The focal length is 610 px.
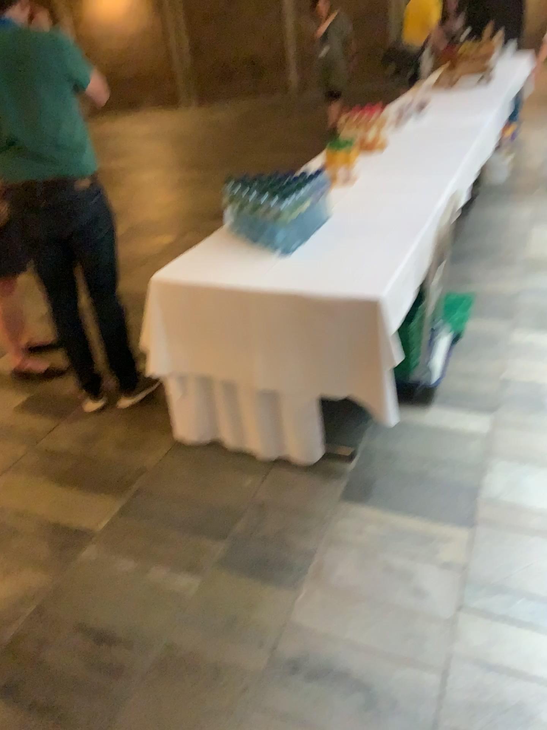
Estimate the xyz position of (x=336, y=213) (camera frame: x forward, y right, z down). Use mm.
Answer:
(2279, 240, -538)

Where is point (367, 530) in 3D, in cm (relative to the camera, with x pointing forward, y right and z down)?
(193, 30, 55)

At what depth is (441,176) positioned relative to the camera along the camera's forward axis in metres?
2.46

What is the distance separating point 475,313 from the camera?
2.89m

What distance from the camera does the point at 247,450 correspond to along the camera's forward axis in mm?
2361

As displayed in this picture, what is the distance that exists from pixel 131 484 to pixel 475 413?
1.33m

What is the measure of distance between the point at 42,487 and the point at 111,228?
3.65 feet

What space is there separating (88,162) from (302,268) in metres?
0.95

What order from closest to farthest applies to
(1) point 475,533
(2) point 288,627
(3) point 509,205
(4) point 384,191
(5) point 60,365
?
(2) point 288,627 → (1) point 475,533 → (4) point 384,191 → (5) point 60,365 → (3) point 509,205

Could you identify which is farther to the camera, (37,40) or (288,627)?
(37,40)

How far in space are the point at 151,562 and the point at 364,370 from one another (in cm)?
94

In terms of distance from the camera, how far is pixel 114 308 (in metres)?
2.66

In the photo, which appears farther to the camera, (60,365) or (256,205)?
(60,365)

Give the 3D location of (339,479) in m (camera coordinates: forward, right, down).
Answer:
(2.14, 0.24, 0.43)

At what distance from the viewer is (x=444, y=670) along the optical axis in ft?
5.00

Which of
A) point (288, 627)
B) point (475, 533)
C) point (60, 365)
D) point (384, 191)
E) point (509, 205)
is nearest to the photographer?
point (288, 627)

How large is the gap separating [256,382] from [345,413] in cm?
37

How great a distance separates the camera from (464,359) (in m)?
2.63

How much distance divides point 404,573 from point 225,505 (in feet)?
2.14

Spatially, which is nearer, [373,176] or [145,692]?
[145,692]

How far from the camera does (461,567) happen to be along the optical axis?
1.77 m

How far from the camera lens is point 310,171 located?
224 cm

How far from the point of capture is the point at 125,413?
265cm
